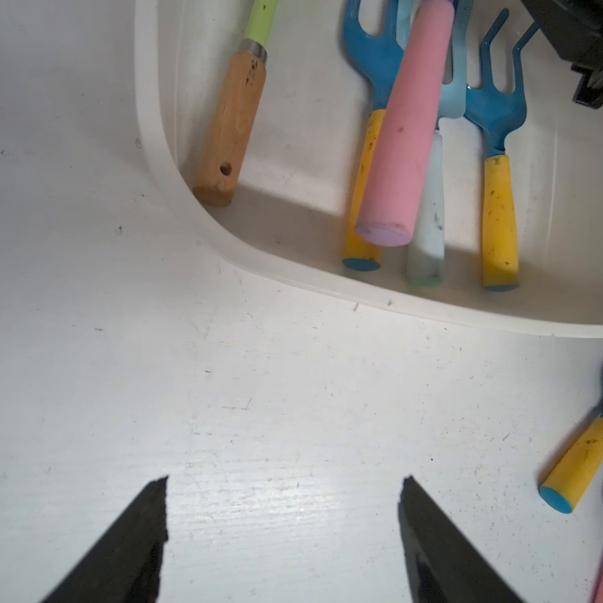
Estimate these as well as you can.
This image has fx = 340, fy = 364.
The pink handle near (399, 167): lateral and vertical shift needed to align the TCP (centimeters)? right 5.1; up 6.8
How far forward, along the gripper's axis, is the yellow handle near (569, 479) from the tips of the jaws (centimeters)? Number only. 14.1
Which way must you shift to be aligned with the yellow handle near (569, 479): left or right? right
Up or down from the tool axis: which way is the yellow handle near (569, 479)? down
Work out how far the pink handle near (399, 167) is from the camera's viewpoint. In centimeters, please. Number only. 15.2
